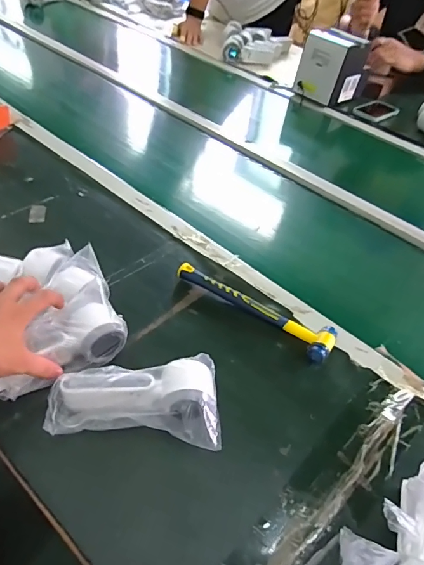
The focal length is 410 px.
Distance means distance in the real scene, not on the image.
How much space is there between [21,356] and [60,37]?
2.008 meters

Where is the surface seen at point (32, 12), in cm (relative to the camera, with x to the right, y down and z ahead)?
(-66.5, -98.0, 160.0)

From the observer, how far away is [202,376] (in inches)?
18.15

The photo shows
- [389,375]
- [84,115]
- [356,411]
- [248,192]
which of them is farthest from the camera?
[248,192]

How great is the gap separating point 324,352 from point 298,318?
72mm

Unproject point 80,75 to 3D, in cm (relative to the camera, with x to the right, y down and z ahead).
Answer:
(-63.2, -97.8, 206.6)

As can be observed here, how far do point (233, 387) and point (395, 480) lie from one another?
205 mm

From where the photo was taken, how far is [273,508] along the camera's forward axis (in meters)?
0.404

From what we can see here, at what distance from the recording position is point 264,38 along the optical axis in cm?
147.8

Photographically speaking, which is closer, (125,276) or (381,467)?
(381,467)

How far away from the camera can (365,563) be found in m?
0.357

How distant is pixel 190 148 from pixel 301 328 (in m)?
1.627

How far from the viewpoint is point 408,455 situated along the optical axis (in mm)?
463

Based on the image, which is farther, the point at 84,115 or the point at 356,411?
the point at 84,115

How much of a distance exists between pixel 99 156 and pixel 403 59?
152.1 cm

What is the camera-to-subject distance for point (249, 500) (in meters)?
0.409

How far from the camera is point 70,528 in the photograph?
0.405m

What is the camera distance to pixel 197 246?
2.288 feet

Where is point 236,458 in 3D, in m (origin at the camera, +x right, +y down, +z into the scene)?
(0.027, 0.199, 0.447)

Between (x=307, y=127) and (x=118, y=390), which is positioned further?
(x=307, y=127)

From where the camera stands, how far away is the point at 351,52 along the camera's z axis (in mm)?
1126

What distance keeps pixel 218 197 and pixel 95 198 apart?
2237 millimetres

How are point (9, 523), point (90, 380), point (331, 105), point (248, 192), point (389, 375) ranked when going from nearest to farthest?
point (90, 380) → point (389, 375) → point (9, 523) → point (331, 105) → point (248, 192)
